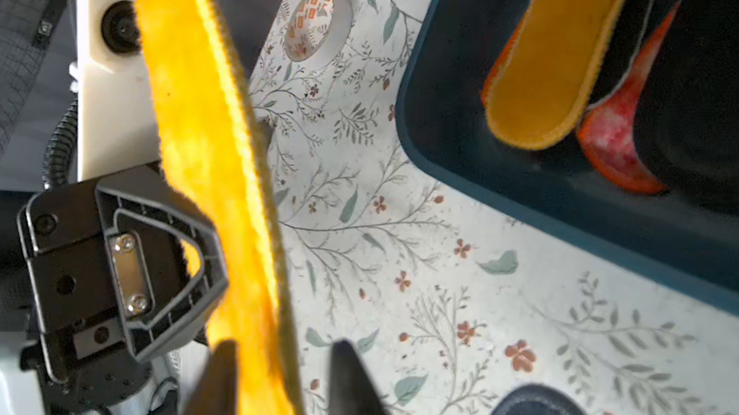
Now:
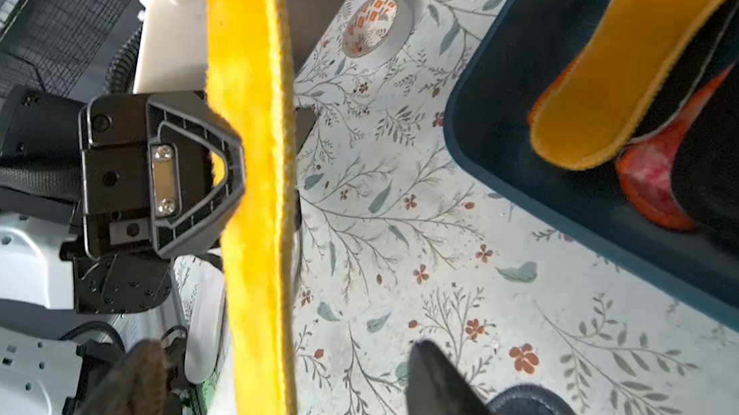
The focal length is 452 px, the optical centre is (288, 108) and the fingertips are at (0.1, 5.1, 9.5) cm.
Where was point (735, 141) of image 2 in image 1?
[690, 93]
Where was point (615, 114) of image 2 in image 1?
[567, 82]
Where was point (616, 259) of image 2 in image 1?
[588, 243]
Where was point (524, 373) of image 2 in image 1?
[523, 372]
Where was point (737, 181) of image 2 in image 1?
[700, 134]
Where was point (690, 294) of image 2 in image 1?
[665, 273]
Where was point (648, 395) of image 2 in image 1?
[651, 377]
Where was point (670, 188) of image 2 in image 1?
[634, 151]
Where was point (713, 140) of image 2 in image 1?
[668, 95]
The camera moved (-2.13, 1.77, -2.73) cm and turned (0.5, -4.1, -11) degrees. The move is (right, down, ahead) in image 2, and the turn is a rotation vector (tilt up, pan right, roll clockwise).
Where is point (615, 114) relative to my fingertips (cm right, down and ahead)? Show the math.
Match in image 1: (567, 82)
Lens distortion: small, but non-square pixels can throw off triangulation
Estimated depth ≈ 26.9 cm
Right of the camera ≈ 19.6 cm
Down from the camera ≈ 0.3 cm
Offset = (right, down, depth) − fingertips = (19.6, 0.3, 26.9) − (0.1, 5.1, 9.5) = (19.5, -4.8, 17.4) cm
Would the fingertips close on that exact spot? no
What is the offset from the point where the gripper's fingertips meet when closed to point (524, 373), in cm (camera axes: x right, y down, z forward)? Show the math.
Match in image 1: (523, 372)
Lens distortion: small
With the camera's turn undone = (523, 372) rotated by (-0.5, 4.1, 11) degrees = (508, 432)
Parallax in y = 432 − 373 = 59 px
Pixels from centre = 432 − 108 = 324 px
Depth = (focal length × move down − pixels from centre × move ahead) ÷ parallax = (452 × 1.77 − 324 × (-2.73)) ÷ 59 = (800.04 − (-884.52)) ÷ 59 = 1684.56 ÷ 59 = 28.6 cm
Right of the camera ≈ 15.1 cm
Down from the camera ≈ 15.7 cm
Offset = (right, down, depth) − fingertips = (15.1, 15.7, 28.6) − (0.1, 5.1, 9.5) = (15.0, 10.6, 19.1) cm
Would the fingertips close on that exact spot? no
